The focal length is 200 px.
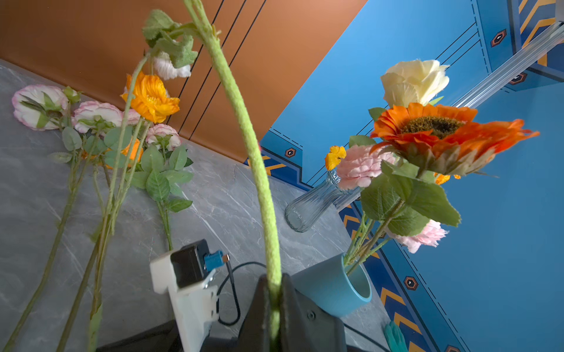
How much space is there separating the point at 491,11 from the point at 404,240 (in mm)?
750

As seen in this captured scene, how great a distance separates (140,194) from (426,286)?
0.935 metres

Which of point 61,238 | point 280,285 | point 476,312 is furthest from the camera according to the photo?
point 476,312

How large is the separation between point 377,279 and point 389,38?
2.725 ft

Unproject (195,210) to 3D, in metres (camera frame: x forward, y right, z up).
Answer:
(0.461, -0.186, -0.082)

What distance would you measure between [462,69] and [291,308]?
965 mm

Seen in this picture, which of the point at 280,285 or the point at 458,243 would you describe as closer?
the point at 280,285

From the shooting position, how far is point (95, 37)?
41.8cm

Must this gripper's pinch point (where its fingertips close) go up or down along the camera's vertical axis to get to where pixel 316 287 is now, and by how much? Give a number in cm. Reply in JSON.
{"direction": "down", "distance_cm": 12.4}

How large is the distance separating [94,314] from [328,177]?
535 millimetres

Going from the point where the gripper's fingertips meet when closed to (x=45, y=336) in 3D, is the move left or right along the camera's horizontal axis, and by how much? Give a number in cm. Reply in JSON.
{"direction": "left", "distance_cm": 26.3}

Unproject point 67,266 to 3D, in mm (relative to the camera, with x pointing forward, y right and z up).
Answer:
(272, -286, -122)

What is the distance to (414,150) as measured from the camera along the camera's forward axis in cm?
15.5

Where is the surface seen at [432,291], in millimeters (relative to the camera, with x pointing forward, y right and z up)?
(689, 552, -390)

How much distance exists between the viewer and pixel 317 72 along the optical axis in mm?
579

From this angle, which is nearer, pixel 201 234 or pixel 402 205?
pixel 402 205

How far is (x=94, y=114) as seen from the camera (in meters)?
0.355

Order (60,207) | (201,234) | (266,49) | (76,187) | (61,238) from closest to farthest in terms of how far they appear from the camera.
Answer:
(61,238) < (60,207) < (76,187) < (201,234) < (266,49)

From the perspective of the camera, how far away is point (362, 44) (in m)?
0.553

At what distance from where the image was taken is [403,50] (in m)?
0.591

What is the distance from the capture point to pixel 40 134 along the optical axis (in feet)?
1.153

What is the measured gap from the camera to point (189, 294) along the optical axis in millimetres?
188

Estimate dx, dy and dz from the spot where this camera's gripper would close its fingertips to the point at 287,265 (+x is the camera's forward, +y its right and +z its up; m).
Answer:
(0.444, 0.035, -0.188)

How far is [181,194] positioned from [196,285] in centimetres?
32.4

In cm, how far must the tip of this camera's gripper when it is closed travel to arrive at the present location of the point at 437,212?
16.4

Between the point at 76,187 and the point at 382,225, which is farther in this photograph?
the point at 76,187

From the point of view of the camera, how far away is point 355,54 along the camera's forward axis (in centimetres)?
56.8
